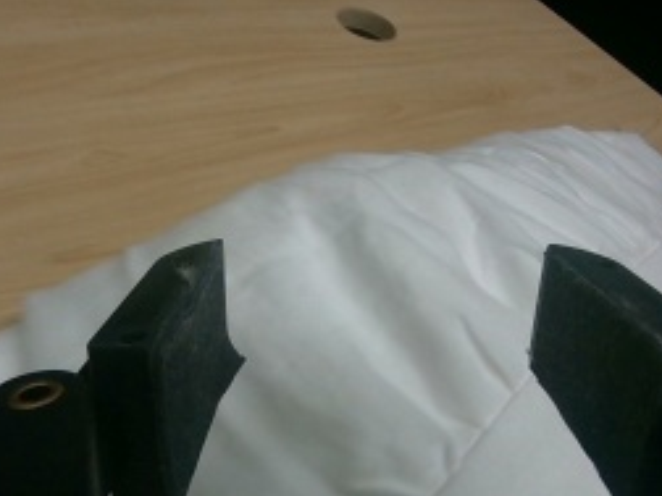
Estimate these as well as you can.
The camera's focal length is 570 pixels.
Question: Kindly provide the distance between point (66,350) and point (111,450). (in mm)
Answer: 142 millimetres.

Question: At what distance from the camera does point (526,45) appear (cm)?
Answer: 51.6 centimetres.

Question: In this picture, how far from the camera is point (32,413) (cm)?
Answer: 6.4 centimetres.

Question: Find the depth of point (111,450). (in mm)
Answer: 73 millimetres.

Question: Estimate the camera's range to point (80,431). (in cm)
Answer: 6.2 centimetres.

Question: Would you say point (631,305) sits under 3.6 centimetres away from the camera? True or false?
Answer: False.

